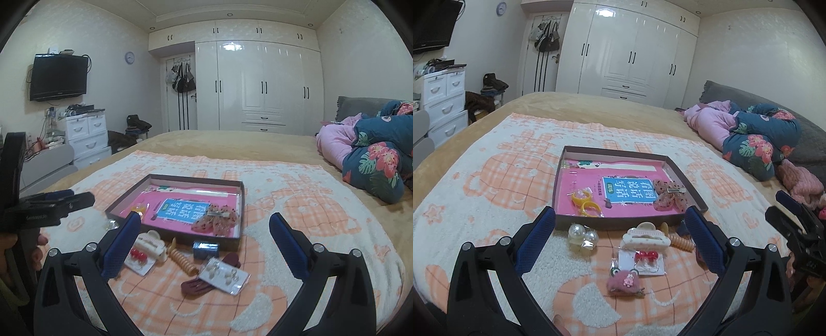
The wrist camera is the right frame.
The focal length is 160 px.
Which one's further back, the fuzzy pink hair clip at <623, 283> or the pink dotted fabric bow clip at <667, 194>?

pink dotted fabric bow clip

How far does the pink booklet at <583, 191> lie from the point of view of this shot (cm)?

30.4

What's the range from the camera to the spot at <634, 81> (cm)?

251.9

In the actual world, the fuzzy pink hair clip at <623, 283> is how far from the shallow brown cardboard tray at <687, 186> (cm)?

29.3

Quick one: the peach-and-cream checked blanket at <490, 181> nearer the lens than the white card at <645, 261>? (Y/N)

N

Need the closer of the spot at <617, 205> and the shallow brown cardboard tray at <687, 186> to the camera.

spot at <617, 205>

